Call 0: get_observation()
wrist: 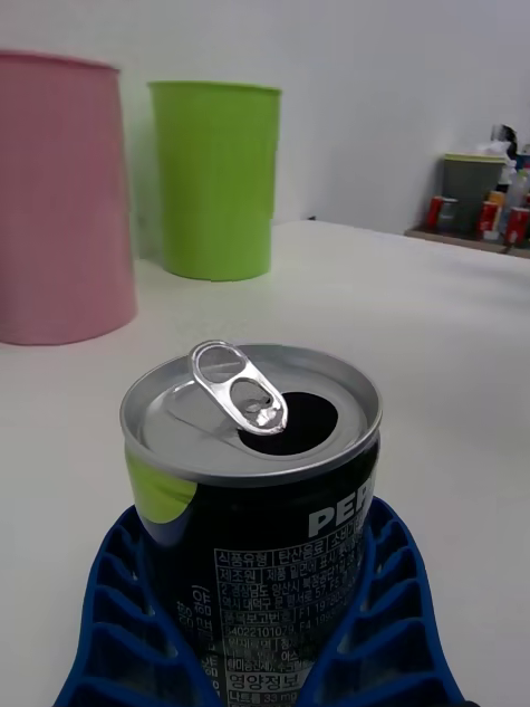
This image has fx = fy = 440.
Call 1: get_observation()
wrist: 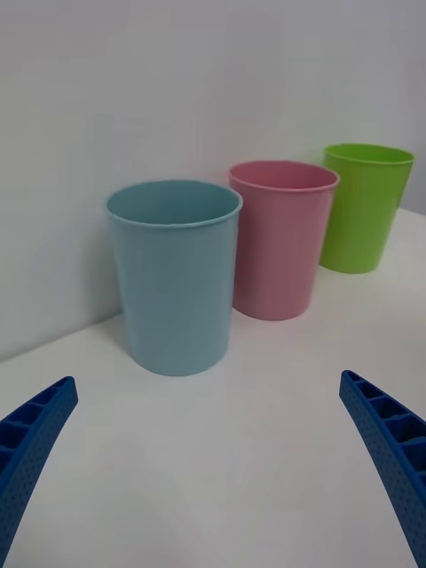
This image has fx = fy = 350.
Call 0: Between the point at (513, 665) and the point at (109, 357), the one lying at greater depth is the point at (109, 357).
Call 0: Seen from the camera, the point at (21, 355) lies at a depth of 38.0 centimetres.
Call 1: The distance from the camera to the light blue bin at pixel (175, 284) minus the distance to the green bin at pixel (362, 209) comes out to -24.4 centimetres.
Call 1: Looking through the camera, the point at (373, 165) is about 59.6 centimetres away.
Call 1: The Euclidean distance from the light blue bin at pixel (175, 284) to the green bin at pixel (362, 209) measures 42.5 centimetres.
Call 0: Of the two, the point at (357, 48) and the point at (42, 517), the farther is the point at (357, 48).
